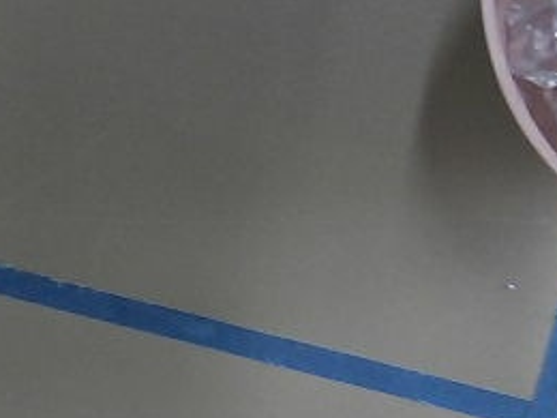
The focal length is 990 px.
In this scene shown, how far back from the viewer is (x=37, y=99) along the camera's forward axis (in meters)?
0.338

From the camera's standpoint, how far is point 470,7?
1.087 ft

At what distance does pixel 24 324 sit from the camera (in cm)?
33.8

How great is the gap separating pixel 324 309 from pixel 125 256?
6.9cm

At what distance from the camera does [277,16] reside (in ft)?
1.098

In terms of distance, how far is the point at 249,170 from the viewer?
33.4cm

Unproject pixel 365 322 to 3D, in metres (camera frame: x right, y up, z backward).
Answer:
(0.029, -0.038, -0.332)

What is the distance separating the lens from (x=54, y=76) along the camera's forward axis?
338 mm

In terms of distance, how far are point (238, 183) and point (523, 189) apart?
0.314 ft

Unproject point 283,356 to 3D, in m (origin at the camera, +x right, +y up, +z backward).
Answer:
(0.002, -0.050, -0.333)

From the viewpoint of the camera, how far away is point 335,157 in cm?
33.3

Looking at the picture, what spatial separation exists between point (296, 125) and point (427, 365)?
92mm

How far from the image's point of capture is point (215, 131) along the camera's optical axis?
33.5 cm

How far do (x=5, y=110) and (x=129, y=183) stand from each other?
4.7 cm

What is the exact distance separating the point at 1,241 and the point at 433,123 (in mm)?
150

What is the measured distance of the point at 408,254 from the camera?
331 mm

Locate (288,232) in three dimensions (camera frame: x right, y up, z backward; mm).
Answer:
(3, -8, -334)

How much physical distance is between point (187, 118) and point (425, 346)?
0.110m
